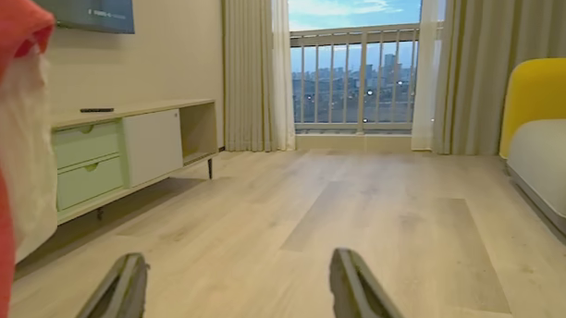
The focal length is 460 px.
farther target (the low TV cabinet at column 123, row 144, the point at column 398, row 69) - the point at column 398, row 69
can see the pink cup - no
